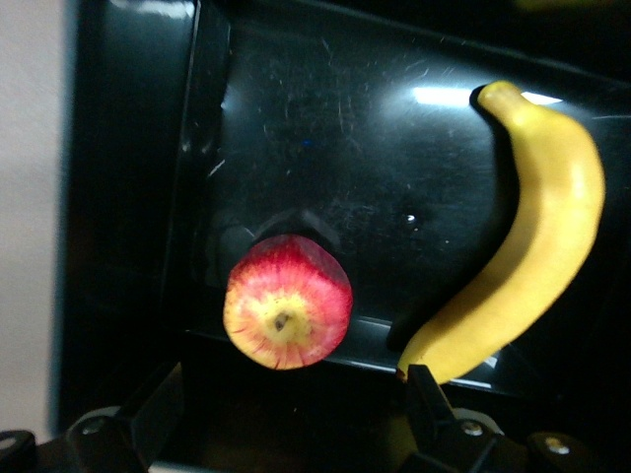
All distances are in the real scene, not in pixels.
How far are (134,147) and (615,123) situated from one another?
272mm

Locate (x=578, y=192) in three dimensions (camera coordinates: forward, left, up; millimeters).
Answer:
(195, -133, 25)

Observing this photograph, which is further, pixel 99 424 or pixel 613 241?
pixel 613 241

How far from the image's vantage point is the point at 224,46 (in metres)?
0.215

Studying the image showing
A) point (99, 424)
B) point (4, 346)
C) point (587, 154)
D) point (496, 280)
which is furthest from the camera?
point (4, 346)

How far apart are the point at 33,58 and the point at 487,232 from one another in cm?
29.2

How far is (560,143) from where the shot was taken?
196 mm

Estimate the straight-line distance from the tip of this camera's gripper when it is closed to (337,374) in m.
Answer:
0.105

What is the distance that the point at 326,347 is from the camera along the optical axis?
19.5 centimetres

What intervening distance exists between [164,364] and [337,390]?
0.439 feet

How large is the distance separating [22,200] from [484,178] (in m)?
0.292

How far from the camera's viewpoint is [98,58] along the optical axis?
0.141 meters

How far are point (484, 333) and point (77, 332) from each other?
0.211 m

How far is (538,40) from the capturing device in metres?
0.198

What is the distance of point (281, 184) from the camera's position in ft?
0.778

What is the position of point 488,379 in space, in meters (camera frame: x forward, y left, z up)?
(0.275, -0.123, -0.101)

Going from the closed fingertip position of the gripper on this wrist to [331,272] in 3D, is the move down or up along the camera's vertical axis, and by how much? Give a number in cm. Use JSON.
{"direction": "up", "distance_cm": 4.6}

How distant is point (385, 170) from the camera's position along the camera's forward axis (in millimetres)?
235

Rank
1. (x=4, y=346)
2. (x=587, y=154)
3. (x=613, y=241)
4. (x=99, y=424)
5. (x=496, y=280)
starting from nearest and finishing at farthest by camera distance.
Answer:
(x=99, y=424) < (x=587, y=154) < (x=496, y=280) < (x=613, y=241) < (x=4, y=346)

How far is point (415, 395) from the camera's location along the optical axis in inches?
5.39

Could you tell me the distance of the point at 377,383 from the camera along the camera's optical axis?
26.3 centimetres

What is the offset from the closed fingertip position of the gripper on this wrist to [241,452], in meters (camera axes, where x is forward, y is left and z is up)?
(0.027, 0.029, -0.045)

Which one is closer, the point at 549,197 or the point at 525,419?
the point at 549,197

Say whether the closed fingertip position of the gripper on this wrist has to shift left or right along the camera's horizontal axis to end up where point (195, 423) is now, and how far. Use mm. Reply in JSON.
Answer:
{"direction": "left", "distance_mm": 55}

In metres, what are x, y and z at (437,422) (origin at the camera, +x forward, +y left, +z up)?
(0.114, -0.036, -0.054)

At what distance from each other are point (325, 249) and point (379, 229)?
3.7cm

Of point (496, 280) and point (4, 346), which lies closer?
point (496, 280)
